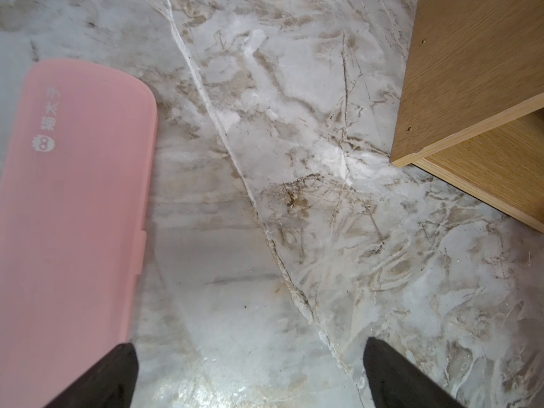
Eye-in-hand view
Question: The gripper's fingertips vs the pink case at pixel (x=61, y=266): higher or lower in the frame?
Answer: lower

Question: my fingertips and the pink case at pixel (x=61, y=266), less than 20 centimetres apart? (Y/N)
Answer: Y

